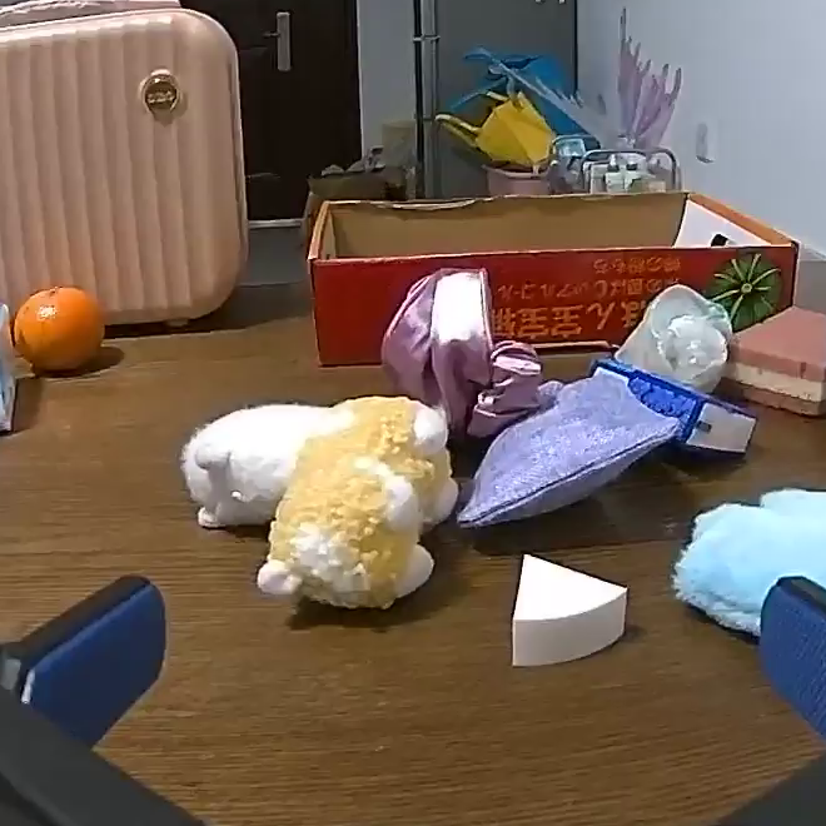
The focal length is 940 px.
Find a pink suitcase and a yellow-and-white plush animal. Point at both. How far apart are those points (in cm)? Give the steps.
Pink suitcase: pixel (56, 142), depth: about 61.5 cm
Yellow-and-white plush animal: pixel (356, 509), depth: about 32.6 cm
Difference in the image plane: about 32.8 cm
Depth difference = 61.5 - 32.6 = 28.9 cm
Straight-line distance = sqrt(difference in the image plane^2 + depth difference^2) = sqrt(32.8^2 + 28.9^2) = 43.7 cm
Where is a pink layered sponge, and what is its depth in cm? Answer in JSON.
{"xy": [780, 362], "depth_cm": 50.9}
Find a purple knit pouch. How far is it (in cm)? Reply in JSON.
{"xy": [565, 453], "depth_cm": 37.5}
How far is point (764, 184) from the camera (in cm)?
178.4
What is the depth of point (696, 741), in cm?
26.8
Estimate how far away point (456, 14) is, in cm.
308.5
